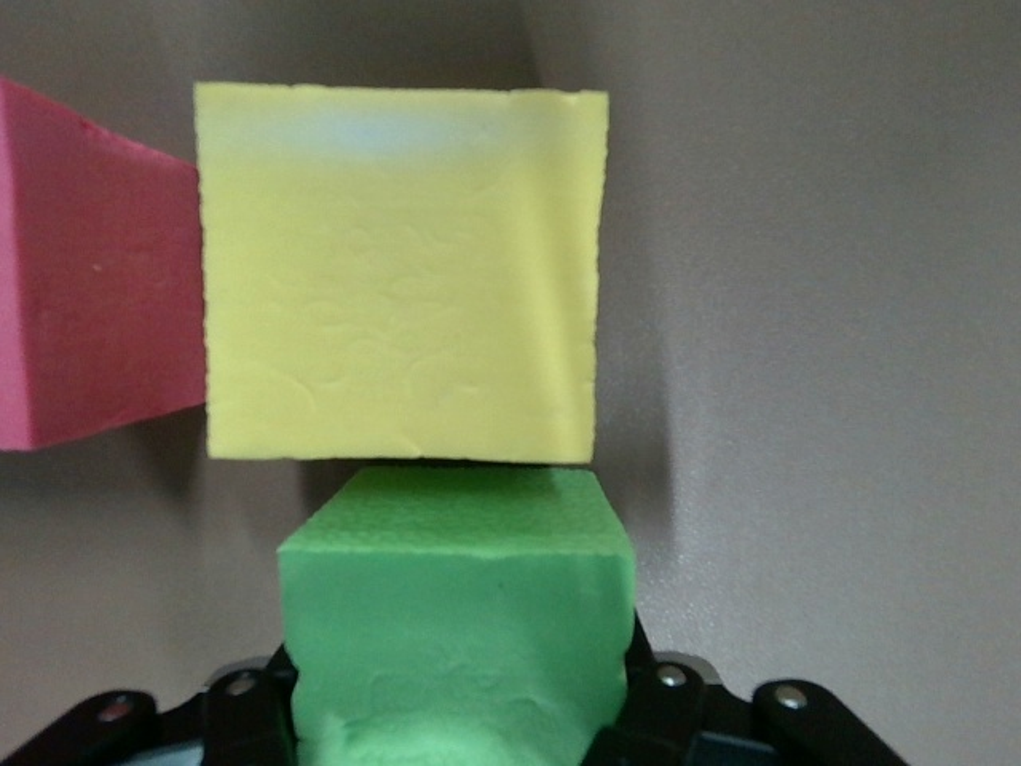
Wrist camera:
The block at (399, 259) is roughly 0.06m across.
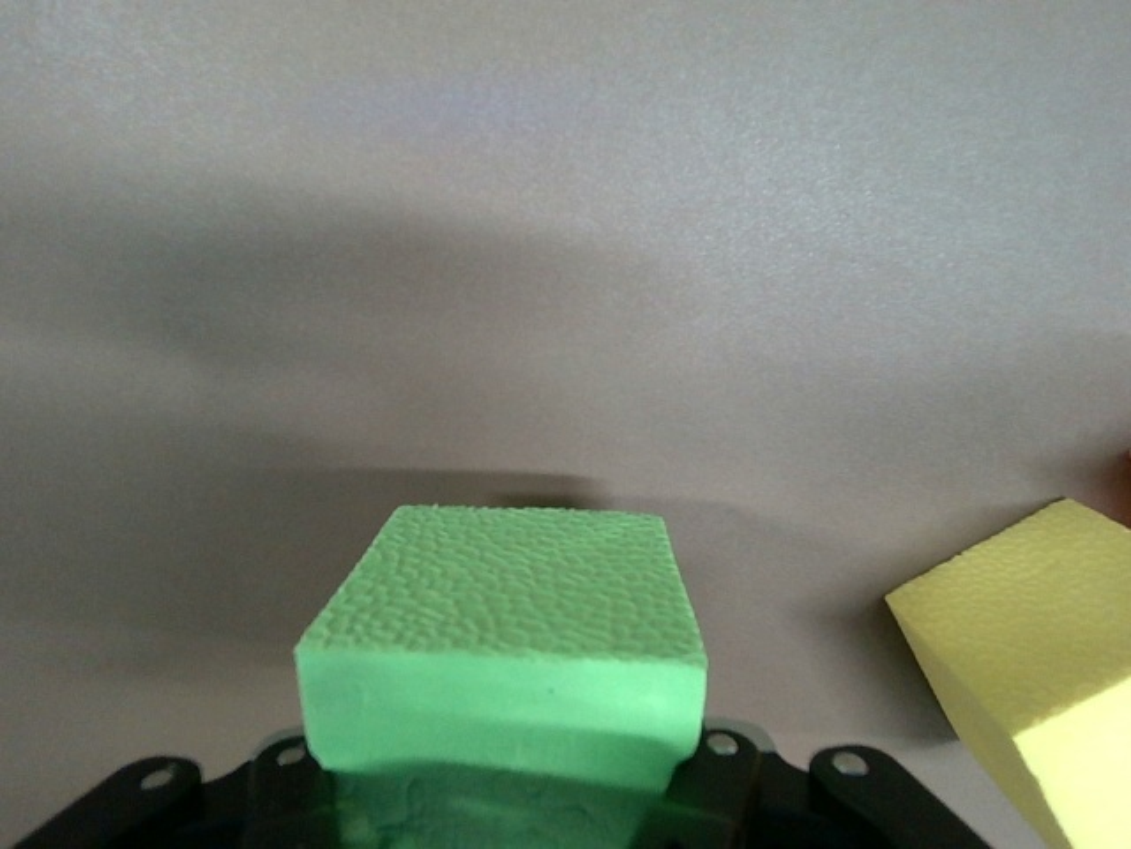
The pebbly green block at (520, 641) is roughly 0.06m across.
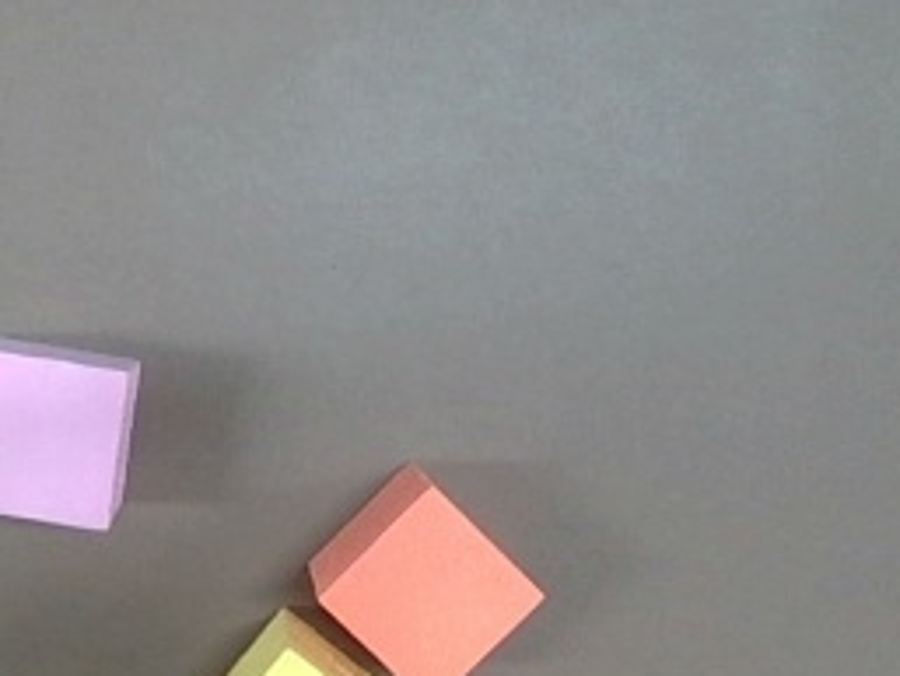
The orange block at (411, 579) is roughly 0.07m across.
